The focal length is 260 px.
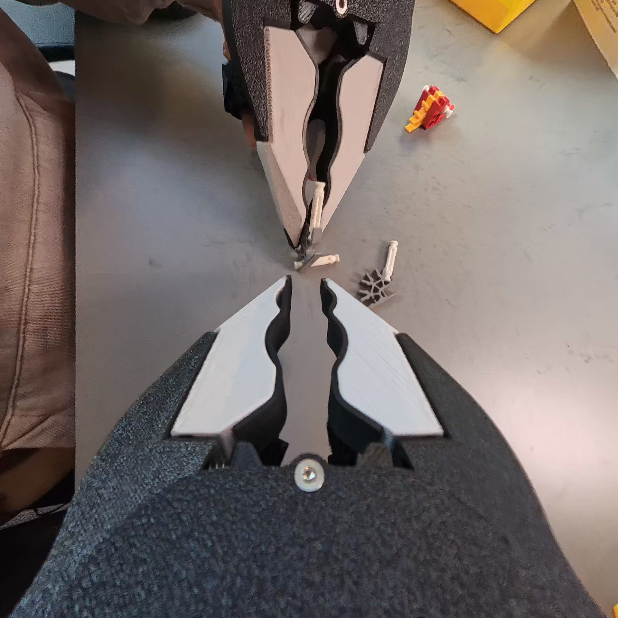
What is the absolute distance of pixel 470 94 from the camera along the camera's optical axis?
0.247 meters

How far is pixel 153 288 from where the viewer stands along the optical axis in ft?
0.580

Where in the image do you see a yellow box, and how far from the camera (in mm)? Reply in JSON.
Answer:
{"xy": [495, 13], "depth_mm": 255}

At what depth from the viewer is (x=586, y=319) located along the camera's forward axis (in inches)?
8.04

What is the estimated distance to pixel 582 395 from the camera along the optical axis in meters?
0.190

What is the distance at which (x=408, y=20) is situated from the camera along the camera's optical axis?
0.128 meters

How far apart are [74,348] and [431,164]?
30.8cm

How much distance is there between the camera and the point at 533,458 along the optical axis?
0.176 m

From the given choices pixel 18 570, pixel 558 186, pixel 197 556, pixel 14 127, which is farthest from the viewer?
pixel 558 186

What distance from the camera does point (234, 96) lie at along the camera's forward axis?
13.5cm

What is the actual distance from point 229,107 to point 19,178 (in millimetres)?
132

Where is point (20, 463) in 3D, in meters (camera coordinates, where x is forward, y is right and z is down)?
(0.180, -0.200, 0.107)

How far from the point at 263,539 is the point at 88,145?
0.273 m

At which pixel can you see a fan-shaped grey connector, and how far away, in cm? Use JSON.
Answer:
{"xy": [376, 289], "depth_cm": 18.9}

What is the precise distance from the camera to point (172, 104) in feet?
0.694

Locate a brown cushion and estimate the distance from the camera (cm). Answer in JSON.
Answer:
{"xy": [33, 234], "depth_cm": 15.6}

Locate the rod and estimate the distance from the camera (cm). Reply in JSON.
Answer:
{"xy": [317, 207], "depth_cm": 15.7}

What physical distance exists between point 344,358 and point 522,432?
0.588 feet

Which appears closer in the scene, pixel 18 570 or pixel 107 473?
pixel 107 473

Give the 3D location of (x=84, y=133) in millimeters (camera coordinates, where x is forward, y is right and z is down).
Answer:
(197, -171, -133)

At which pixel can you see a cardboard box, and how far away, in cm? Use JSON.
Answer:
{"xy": [598, 26], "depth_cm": 27.7}
